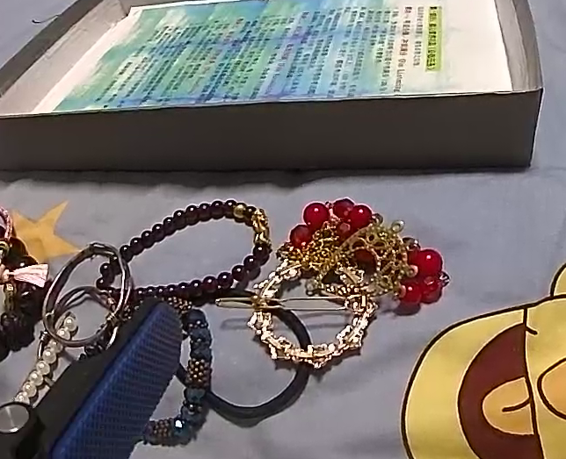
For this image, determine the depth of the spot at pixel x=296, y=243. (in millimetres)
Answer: The spot at pixel x=296, y=243 sits about 191mm away.
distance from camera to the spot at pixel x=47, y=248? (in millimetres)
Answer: It's about 239mm away.
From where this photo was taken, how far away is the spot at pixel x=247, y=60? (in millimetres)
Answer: Estimated at 305mm.
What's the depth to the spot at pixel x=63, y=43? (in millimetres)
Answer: Approximately 347mm.
